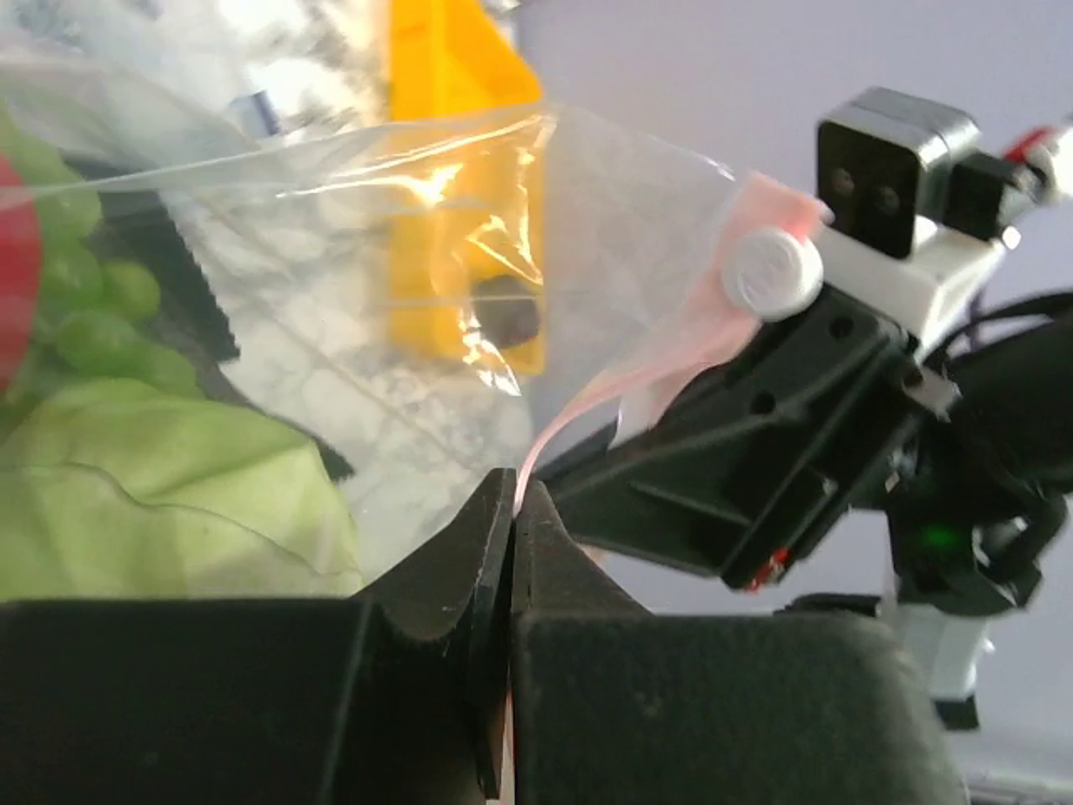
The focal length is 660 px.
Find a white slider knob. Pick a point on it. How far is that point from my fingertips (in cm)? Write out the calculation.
Where the fingertips would meet: pixel (512, 493), depth ≈ 14.9 cm
White slider knob: pixel (768, 269), depth ≈ 20.5 cm
Forward = object depth − fingertip depth = 20.5 − 14.9 = 5.6 cm
Right of the fingertips ≈ 7.8 cm
Down from the fingertips ≈ -6.3 cm
Distance = √(forward² + right² + down²) = √(5.6² + 7.8² + (-6.3)²) = 11.5 cm
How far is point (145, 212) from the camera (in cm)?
38.1
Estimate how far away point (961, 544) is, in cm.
27.9
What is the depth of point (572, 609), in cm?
7.7
